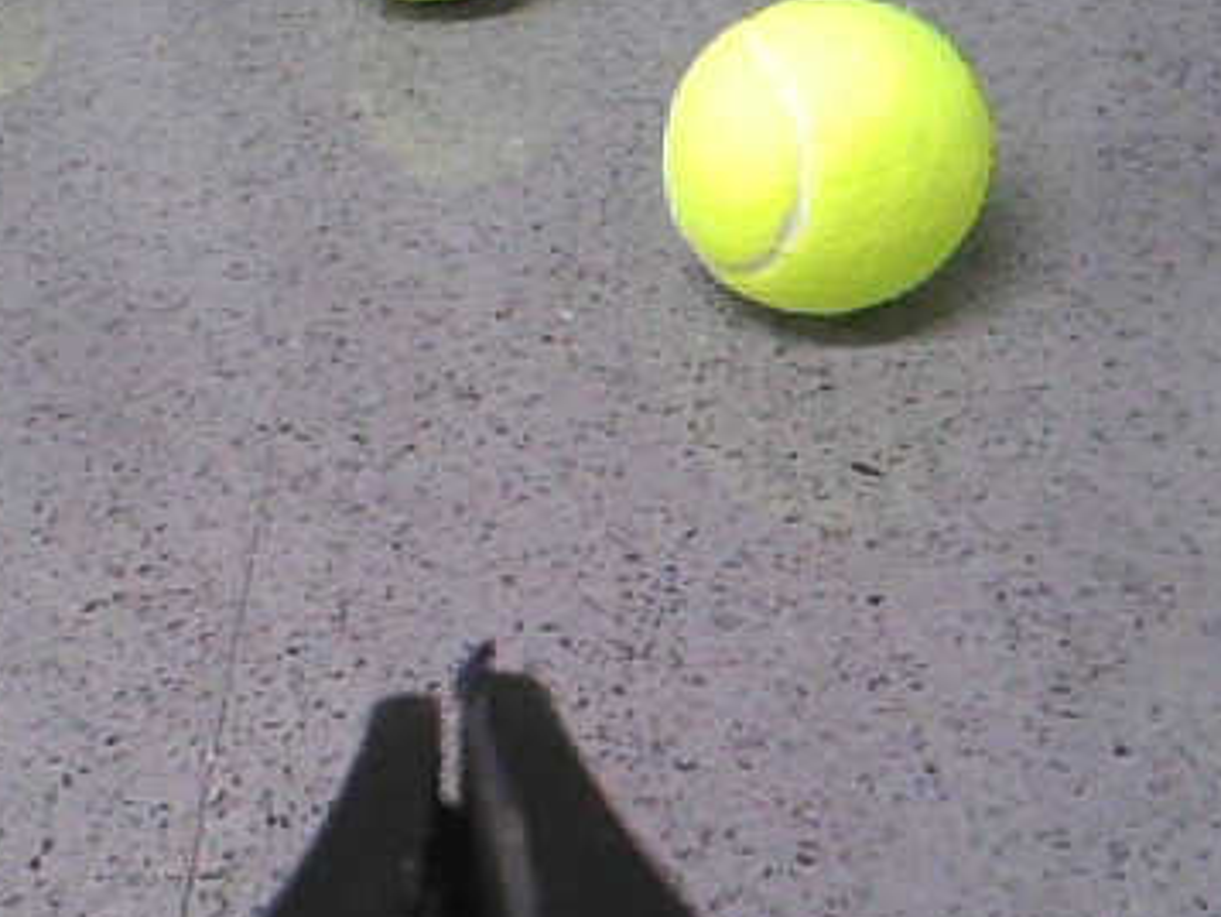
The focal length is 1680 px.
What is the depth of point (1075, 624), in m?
0.30
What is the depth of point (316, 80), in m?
0.48
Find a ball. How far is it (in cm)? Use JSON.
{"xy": [832, 131], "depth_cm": 33.1}
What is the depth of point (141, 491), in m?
0.36
